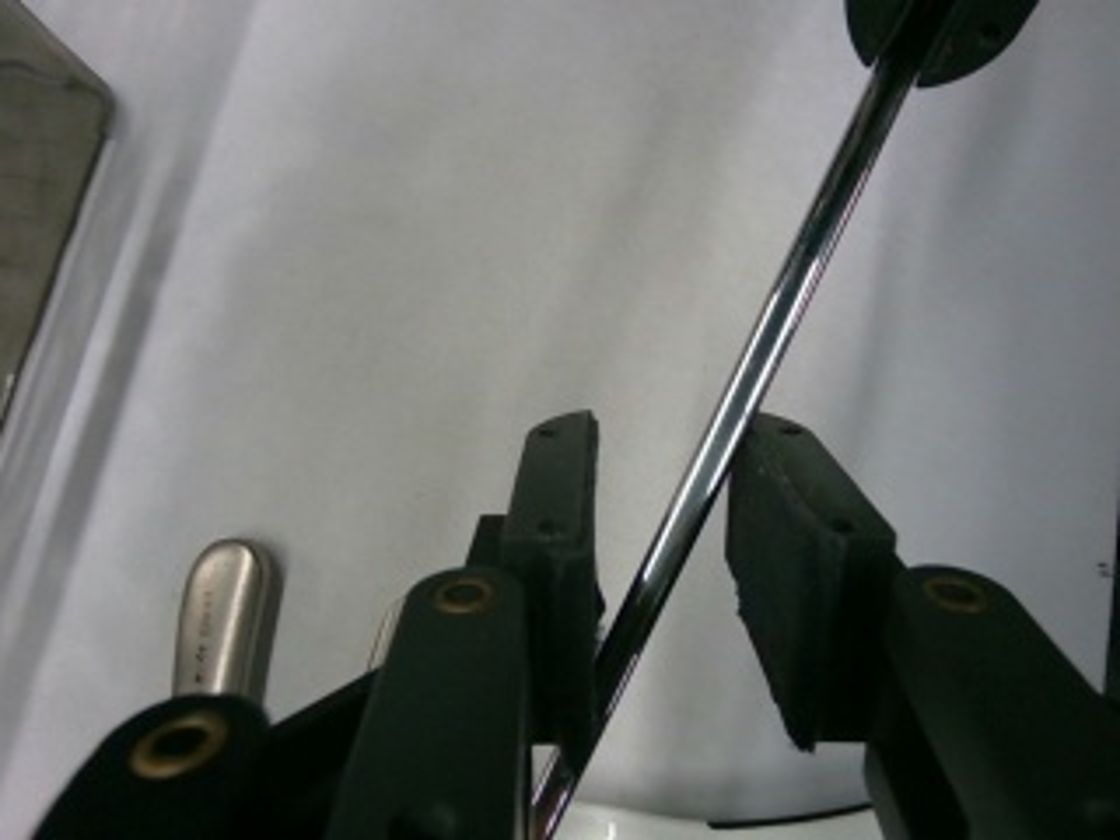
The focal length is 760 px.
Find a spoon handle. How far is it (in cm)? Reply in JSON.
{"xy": [229, 614], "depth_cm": 15.8}
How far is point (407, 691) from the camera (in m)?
0.06
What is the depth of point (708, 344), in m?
0.17
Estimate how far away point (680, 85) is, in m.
0.18
